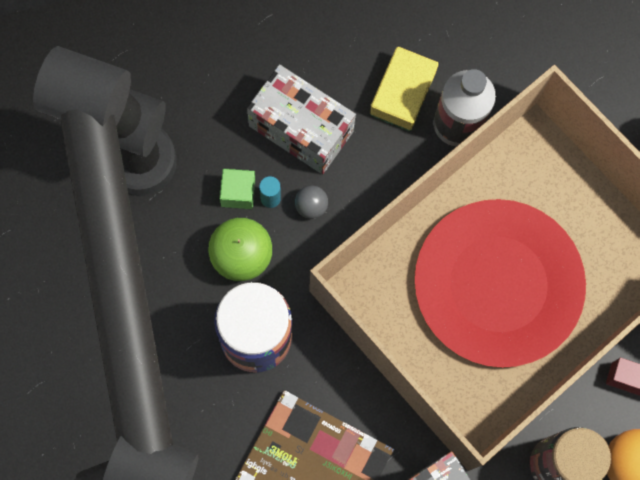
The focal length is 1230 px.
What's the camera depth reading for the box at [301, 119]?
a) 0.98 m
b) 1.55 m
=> b
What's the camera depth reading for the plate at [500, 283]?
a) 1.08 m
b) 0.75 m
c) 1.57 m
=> c
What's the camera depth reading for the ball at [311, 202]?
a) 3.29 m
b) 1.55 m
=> b
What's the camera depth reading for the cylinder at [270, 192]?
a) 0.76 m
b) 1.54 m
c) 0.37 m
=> b
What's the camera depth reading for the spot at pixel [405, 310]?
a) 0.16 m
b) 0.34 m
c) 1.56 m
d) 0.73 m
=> c
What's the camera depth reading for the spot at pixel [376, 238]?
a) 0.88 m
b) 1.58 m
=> b
